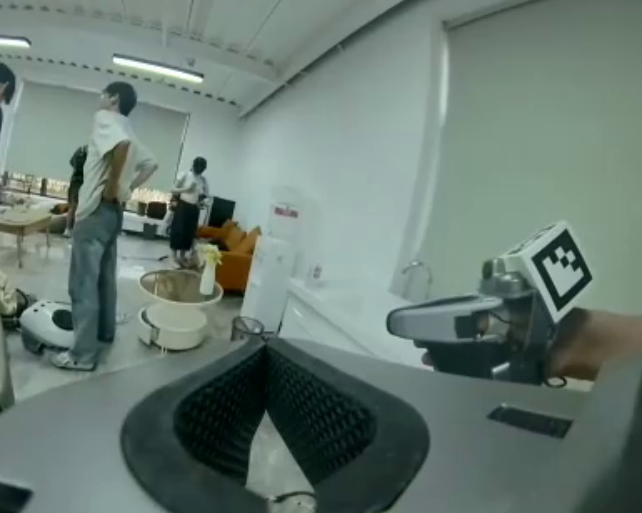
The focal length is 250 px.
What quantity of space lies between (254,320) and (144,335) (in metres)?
0.824

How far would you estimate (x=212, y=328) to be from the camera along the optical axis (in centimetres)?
203.8

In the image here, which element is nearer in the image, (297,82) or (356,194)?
(356,194)

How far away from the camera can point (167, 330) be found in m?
1.481

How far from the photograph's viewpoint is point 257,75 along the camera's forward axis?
2594 mm

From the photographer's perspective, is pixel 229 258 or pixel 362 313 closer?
pixel 362 313

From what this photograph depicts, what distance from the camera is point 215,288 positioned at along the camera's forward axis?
1759 mm

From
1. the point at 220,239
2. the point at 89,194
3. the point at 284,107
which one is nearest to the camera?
the point at 89,194

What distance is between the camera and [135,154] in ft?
3.479

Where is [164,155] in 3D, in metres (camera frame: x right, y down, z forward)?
(-2.845, -1.832, 3.770)

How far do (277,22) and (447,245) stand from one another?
2.475 metres

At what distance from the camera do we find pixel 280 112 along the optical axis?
2.933 meters

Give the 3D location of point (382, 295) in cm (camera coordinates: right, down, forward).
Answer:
(34.8, 22.2, 145.1)

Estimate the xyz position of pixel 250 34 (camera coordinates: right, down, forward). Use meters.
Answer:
(-0.638, -2.376, 1.985)

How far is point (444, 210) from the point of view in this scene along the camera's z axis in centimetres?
142.6

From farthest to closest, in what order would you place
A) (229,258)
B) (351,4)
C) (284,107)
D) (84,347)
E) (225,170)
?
(225,170) > (284,107) > (229,258) > (351,4) > (84,347)

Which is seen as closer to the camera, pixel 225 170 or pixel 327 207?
pixel 327 207

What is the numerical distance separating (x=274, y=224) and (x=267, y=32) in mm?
2057

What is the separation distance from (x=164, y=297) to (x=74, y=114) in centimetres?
420.3

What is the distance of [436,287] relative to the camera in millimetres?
1445

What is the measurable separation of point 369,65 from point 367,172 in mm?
920

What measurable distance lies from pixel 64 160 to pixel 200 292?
406.4cm

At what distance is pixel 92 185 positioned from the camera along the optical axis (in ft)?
2.931
